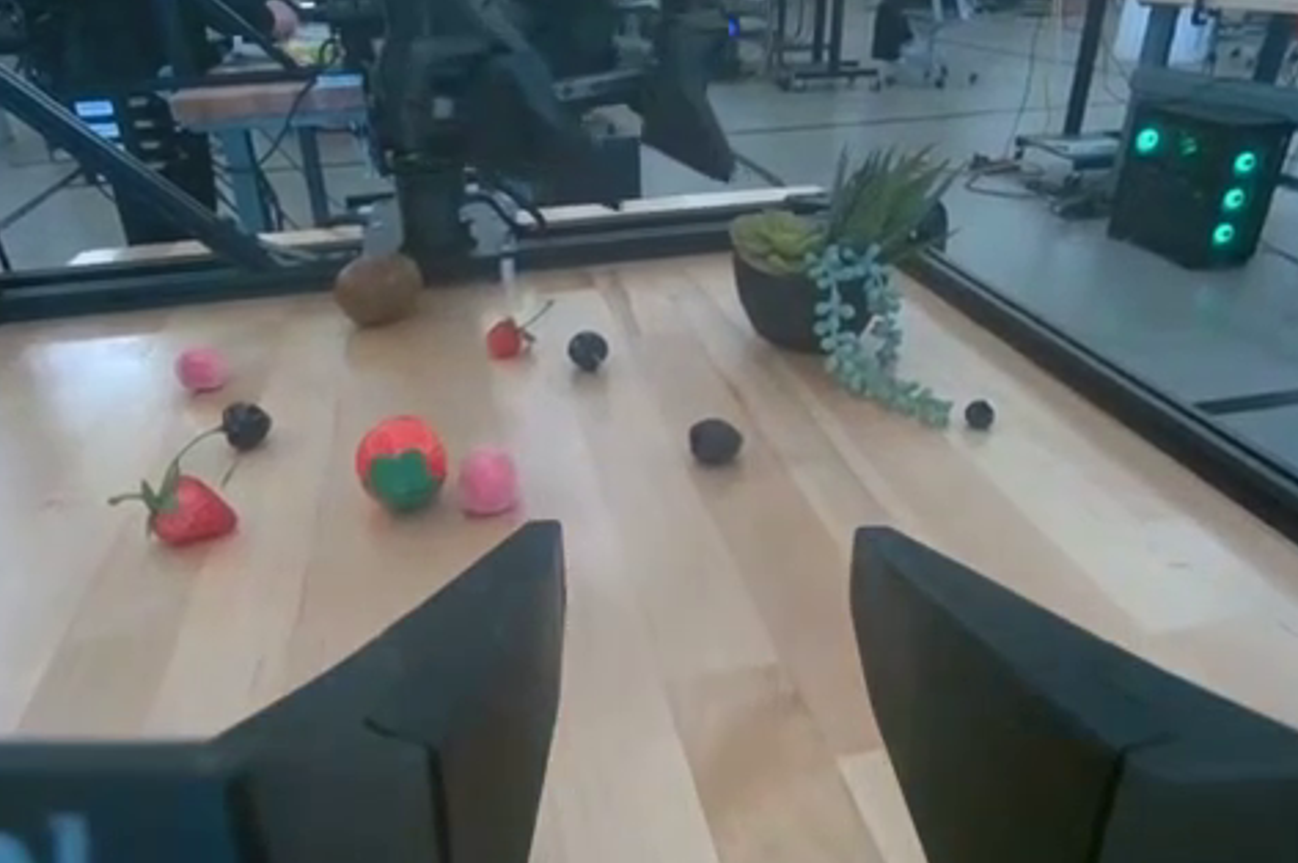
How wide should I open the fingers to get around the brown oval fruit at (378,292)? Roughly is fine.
0.06 meters
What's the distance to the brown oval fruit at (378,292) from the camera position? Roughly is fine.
0.63 meters
